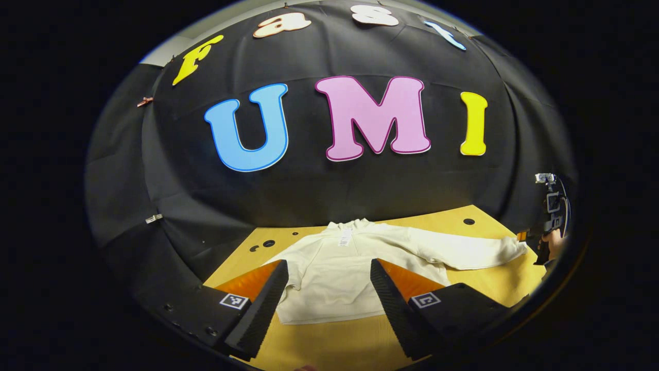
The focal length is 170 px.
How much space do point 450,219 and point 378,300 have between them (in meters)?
0.498

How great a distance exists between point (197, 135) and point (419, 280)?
79.1cm

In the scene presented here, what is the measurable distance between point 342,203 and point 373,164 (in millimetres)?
206

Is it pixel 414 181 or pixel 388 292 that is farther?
pixel 414 181

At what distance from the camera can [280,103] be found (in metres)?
0.439

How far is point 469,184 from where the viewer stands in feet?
1.695

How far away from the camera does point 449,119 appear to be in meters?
0.414

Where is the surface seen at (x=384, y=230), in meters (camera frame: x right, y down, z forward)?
(0.205, 0.170, 0.563)

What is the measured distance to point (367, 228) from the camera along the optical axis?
1.977 feet

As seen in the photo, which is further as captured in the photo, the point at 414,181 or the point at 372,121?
the point at 414,181

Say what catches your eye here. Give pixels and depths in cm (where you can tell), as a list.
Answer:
- cream hooded garment (335, 278): 38.6 cm
- hem (331, 319)
- wooden table (479, 280)

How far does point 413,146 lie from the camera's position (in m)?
0.466

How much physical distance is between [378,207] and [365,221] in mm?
84

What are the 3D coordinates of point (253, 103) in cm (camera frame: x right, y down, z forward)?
(-25.2, -32.6, 43.6)

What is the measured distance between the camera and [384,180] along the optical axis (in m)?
0.557

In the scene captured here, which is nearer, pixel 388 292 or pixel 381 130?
pixel 388 292

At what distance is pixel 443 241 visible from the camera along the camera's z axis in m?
0.408

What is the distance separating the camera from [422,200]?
58.0 cm
